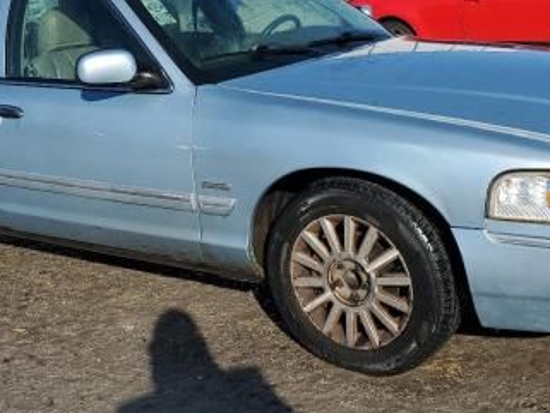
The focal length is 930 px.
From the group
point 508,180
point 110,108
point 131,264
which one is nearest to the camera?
point 508,180

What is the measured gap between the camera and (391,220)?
3.15m

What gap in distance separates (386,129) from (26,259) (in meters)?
2.61

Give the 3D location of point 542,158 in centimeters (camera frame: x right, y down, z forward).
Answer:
(83, -15, 290)

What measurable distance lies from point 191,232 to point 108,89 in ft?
2.24

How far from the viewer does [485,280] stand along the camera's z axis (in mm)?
3051

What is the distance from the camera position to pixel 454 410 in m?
3.20

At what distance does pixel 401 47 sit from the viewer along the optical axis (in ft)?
13.5

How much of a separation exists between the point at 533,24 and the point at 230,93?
246 inches

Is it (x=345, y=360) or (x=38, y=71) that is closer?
(x=345, y=360)

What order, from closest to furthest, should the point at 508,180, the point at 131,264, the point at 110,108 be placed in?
the point at 508,180 → the point at 110,108 → the point at 131,264

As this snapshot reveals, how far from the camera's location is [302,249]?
3412 millimetres

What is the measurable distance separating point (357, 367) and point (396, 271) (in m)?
0.42

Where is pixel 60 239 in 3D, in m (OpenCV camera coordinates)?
(-0.96, 0.15, 4.19)

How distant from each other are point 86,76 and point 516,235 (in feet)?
5.56

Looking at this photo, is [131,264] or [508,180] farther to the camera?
[131,264]

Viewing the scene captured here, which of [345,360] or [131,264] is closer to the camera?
[345,360]

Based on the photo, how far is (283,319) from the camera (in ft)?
12.4

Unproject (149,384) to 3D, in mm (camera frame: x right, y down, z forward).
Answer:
(-473, 672, 3546)

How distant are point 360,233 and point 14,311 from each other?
1900mm

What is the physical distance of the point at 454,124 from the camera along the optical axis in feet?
10.1

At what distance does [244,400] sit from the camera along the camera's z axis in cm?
337

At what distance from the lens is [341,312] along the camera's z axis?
3.43 meters
